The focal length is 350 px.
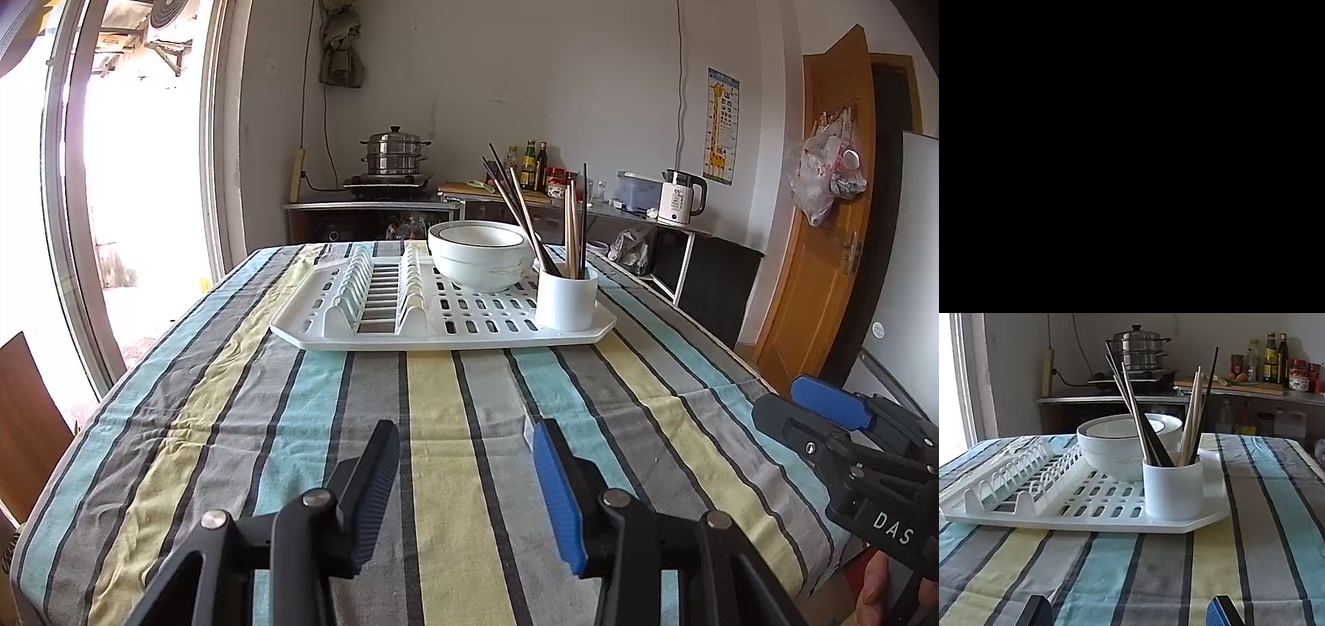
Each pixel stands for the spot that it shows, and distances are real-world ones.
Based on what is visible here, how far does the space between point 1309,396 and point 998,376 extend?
50.07 inches

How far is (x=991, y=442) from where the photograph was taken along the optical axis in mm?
805

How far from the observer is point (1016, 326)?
54.49 inches

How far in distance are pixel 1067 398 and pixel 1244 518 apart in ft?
4.141

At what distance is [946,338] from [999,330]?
0.238 m

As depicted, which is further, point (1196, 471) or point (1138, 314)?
point (1138, 314)

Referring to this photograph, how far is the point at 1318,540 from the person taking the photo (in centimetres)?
33.9

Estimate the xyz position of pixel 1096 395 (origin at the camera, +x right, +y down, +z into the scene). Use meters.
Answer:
(-0.153, -0.324, 1.493)

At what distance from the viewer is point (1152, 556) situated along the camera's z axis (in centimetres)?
32.8

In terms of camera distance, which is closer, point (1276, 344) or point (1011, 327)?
point (1011, 327)

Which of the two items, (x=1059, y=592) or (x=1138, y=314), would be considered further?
(x=1138, y=314)

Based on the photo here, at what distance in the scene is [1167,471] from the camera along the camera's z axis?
35.7 centimetres

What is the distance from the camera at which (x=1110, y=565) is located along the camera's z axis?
0.317 meters

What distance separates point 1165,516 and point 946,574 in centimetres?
24.0

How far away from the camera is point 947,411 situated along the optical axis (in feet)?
4.625

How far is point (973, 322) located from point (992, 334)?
10.2 centimetres

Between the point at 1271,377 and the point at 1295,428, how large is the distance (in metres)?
0.275

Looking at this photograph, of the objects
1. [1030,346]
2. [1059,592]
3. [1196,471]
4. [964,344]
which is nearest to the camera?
[1059,592]

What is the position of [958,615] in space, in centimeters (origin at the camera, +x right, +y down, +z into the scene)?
(-14.9, 12.0, 25.2)

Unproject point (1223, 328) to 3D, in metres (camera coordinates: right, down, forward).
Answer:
(0.461, -0.723, 1.626)

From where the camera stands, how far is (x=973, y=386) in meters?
1.325

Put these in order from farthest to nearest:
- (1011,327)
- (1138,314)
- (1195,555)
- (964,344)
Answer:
1. (1138,314)
2. (1011,327)
3. (964,344)
4. (1195,555)

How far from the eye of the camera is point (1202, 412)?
0.406 metres
